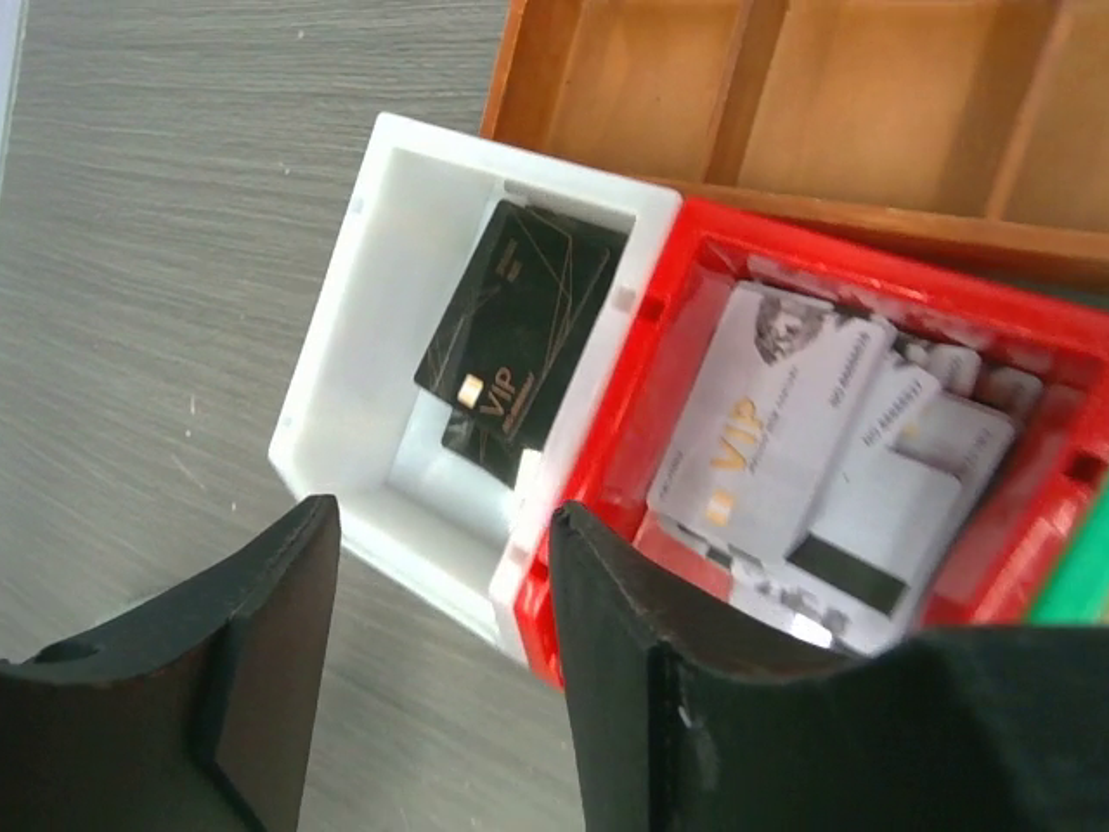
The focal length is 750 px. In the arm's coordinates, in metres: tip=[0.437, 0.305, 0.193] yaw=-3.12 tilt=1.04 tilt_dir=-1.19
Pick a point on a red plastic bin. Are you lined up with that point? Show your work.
Red plastic bin: pixel (1097, 354)
Where the gripper would land, going straight down: (641, 498)
Offset right in the image ≈ 0.121 m
Offset up in the image ≈ 0.035 m
Image right, in the arm's axes = (cos(yaw), sin(yaw)) = (cos(-3.12), sin(-3.12)) = (-1.000, -0.022)
Image up, in the arm's axes = (-sin(yaw), cos(yaw)) = (0.022, -1.000)
Move = offset right * image right + offset up * image up = 0.121 * (-1.000, -0.022) + 0.035 * (0.022, -1.000) = (-0.120, -0.038) m
Target = tip + move = (0.437, 0.305) + (-0.120, -0.038) = (0.317, 0.267) m
Distance to move = sqrt((-0.120)^2 + (-0.038)^2) = 0.126 m
Lined up (within 0.02 m)? 0.126 >= 0.02, so no
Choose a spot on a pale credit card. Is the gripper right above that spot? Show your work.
Pale credit card: pixel (791, 363)
Where the gripper would land, going straight down: (641, 498)
Offset right in the image ≈ 0.050 m
Offset up in the image ≈ 0.046 m
Image right, in the arm's axes = (cos(yaw), sin(yaw)) = (cos(-3.12), sin(-3.12)) = (-1.000, -0.022)
Image up, in the arm's axes = (-sin(yaw), cos(yaw)) = (0.022, -1.000)
Move = offset right * image right + offset up * image up = 0.050 * (-1.000, -0.022) + 0.046 * (0.022, -1.000) = (-0.049, -0.047) m
Target = tip + move = (0.437, 0.305) + (-0.049, -0.047) = (0.388, 0.258) m
Distance to move = sqrt((-0.049)^2 + (-0.047)^2) = 0.068 m
Lined up (within 0.02 m)? 0.068 >= 0.02, so no
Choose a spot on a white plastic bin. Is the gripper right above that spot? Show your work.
White plastic bin: pixel (439, 527)
Where the gripper would land, going straight down: (641, 498)
Offset right in the image ≈ -0.097 m
Offset up in the image ≈ -0.015 m
Image right, in the arm's axes = (cos(yaw), sin(yaw)) = (cos(-3.12), sin(-3.12)) = (-1.000, -0.022)
Image up, in the arm's axes = (-sin(yaw), cos(yaw)) = (0.022, -1.000)
Move = offset right * image right + offset up * image up = -0.097 * (-1.000, -0.022) + (-0.015) * (0.022, -1.000) = (0.097, 0.017) m
Target = tip + move = (0.437, 0.305) + (0.097, 0.017) = (0.534, 0.322) m
Distance to move = sqrt(0.097^2 + 0.017^2) = 0.098 m
Lined up (within 0.02 m)? 0.098 >= 0.02, so no
